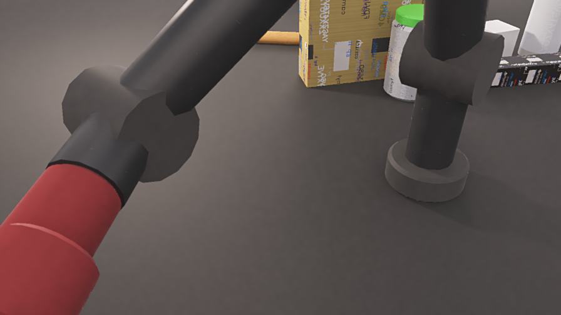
the point at 84,119 observed depth (inches) = 11.6
the point at 79,292 vs the point at 161,164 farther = point at 161,164
farther object (the point at 392,148 | the point at 170,55) = point at 392,148
depth to the point at 348,23 (inches) = 26.7
depth reading for the point at 435,159 (inches) = 18.5
Euclidean distance the point at 392,148 to the point at 170,55 (inches) = 12.4
